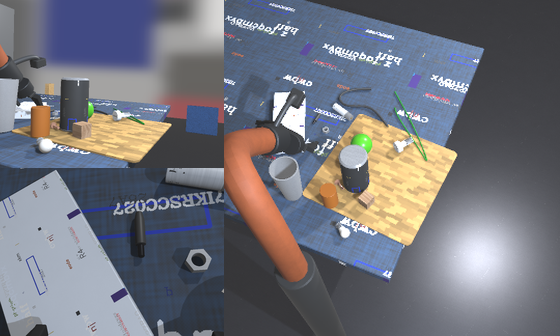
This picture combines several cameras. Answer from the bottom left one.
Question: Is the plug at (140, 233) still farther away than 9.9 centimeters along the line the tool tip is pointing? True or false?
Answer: False

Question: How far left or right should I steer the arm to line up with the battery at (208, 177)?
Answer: Right: 6.2 centimeters

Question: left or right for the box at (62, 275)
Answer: Left

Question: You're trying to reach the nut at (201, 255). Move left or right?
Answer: Right

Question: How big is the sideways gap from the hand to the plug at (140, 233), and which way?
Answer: Right: 0.8 centimeters

